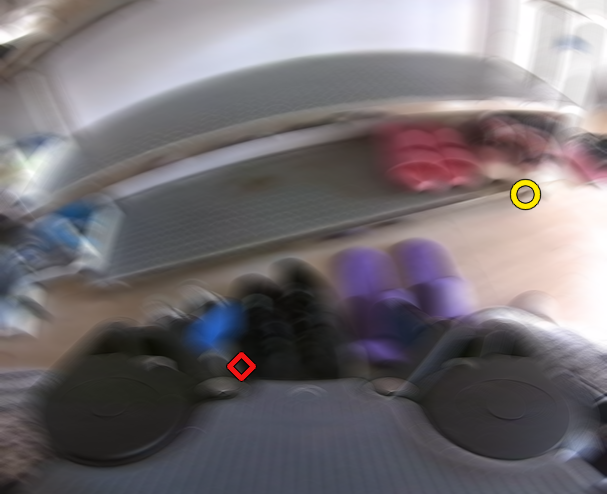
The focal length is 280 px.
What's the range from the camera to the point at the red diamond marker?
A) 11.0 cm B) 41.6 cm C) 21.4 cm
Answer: B
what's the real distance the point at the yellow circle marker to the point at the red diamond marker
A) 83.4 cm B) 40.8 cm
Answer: A
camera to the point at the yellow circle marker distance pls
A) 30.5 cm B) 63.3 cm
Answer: B
